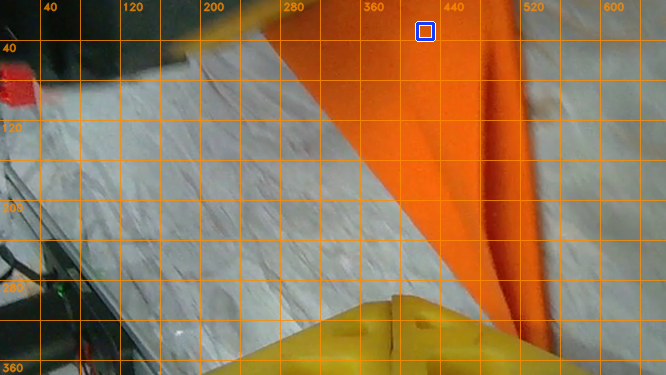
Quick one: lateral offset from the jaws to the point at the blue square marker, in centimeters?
0.8 cm to the right.
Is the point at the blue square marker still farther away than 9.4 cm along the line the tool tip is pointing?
No.
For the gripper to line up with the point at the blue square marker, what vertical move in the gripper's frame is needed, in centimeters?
3.9 cm up.
